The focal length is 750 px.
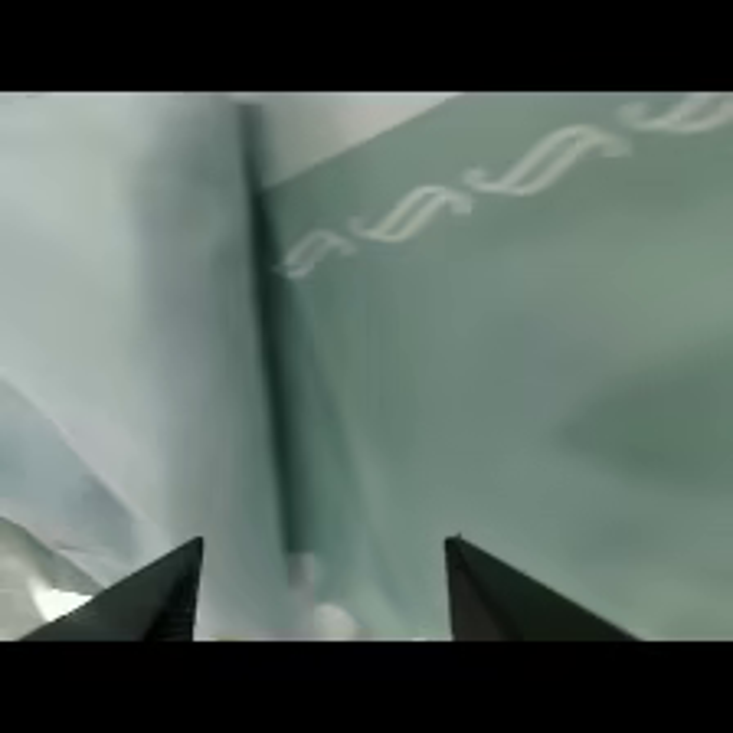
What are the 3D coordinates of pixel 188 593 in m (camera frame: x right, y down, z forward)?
(-0.031, 0.044, 0.176)

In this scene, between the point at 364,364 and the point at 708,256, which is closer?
the point at 708,256

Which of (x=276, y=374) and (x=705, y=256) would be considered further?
(x=276, y=374)

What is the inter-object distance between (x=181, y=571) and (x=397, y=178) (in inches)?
3.97

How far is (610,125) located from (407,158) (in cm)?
4.4

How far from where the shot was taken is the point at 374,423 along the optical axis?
7.84 inches

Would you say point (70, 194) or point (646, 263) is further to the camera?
point (70, 194)

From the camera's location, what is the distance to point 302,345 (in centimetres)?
20.9

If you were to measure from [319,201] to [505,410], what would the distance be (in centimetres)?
7.0

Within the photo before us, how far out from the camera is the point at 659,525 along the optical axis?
0.15 meters

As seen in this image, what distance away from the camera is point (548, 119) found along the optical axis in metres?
0.14

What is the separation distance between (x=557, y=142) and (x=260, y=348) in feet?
0.34

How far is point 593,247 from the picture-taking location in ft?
0.47

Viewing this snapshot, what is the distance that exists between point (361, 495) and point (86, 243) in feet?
0.38

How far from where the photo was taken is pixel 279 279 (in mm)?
207

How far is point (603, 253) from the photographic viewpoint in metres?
0.14

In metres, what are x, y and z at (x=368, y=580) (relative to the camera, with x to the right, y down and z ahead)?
(0.015, 0.051, 0.220)

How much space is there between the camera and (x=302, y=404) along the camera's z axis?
0.713 feet

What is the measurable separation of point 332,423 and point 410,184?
0.237 ft

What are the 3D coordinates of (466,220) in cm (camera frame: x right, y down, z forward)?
(3.1, -4.0, 15.9)

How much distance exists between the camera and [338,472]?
216 mm
